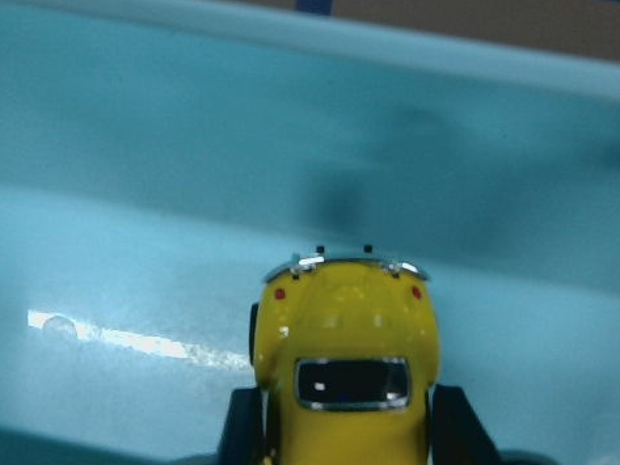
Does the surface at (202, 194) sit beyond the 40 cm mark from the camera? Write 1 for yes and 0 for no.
0

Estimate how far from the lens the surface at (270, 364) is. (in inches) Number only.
5.8

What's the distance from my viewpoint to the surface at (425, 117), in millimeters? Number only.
170

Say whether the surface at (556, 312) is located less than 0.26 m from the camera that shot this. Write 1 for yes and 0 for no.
1

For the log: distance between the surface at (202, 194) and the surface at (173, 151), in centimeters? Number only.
1.6

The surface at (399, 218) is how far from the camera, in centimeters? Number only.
18.3

